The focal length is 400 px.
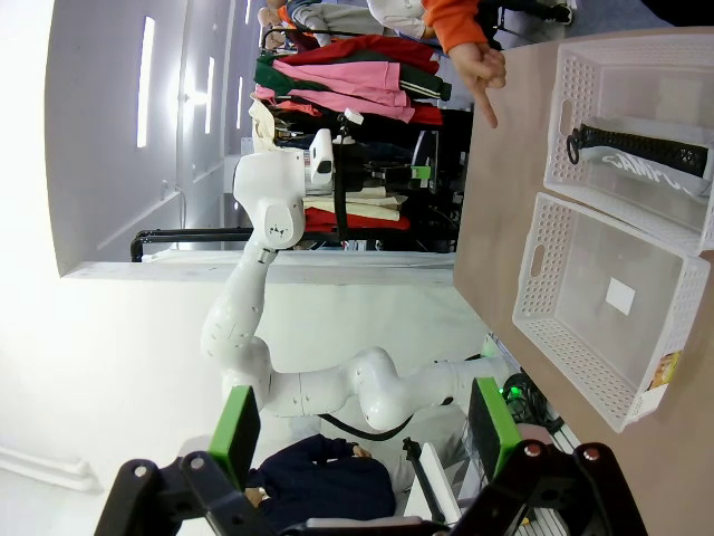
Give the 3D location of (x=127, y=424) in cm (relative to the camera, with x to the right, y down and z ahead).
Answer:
(-137.7, 89.8, 203.1)

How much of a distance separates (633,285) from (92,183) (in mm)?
2666

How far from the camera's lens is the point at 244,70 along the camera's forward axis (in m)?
5.284

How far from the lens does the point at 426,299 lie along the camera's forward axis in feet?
6.798

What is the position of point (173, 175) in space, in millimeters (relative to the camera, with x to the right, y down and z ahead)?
(-1840, -972, 3667)

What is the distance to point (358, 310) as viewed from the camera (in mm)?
2021

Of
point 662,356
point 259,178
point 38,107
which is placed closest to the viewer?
point 662,356

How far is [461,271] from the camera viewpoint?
3.313 ft

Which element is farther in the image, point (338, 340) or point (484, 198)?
point (338, 340)

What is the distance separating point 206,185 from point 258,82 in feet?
11.143

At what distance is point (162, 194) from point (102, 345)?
6.313ft

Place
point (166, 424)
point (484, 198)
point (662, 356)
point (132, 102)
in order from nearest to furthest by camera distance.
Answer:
point (662, 356)
point (484, 198)
point (166, 424)
point (132, 102)

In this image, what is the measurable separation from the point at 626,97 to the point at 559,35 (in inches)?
66.57

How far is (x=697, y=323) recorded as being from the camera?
331 millimetres

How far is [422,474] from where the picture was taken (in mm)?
1286

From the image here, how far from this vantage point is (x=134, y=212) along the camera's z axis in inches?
109.49

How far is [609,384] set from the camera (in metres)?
0.443

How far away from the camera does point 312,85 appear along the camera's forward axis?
1717 millimetres

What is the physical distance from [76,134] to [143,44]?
123.5 centimetres

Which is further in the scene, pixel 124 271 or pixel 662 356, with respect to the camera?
pixel 124 271

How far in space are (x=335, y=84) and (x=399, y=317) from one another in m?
1.183

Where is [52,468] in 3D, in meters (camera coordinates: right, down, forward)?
(-2.202, 1.399, 2.074)

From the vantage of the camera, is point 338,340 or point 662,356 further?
point 338,340
